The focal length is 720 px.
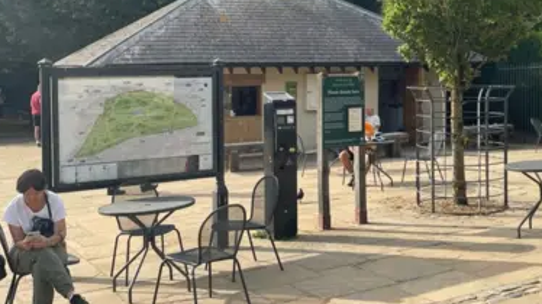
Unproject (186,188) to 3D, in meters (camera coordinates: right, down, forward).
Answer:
(-1.44, 0.63, 12.49)

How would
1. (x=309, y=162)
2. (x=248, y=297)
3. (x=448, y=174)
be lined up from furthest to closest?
(x=309, y=162) → (x=448, y=174) → (x=248, y=297)

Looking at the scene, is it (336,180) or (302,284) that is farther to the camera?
(336,180)

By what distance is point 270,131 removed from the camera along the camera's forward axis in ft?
25.3

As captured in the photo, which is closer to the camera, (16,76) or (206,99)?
(206,99)

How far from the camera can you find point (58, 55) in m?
27.2

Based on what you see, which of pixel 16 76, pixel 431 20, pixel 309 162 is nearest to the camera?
pixel 431 20

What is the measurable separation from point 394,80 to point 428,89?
12185 mm

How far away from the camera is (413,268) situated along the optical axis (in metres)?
6.53

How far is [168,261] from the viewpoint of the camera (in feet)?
18.7

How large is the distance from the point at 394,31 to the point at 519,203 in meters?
2.91

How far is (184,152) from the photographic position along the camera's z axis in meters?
7.15

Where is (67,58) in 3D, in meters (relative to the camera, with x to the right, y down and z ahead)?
(-6.21, -2.88, 22.62)

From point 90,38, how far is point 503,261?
22.9 meters

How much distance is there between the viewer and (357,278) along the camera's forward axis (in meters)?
6.32

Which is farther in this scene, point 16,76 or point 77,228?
point 16,76

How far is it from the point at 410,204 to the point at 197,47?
9.81 meters

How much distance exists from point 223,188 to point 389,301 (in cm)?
223

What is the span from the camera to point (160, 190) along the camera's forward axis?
12.5m

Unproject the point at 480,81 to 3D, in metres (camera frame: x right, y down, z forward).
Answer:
(6.53, -2.19, 21.91)

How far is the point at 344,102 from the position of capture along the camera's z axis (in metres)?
8.47

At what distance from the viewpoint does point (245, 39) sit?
1876 centimetres

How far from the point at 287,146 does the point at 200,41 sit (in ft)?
36.8
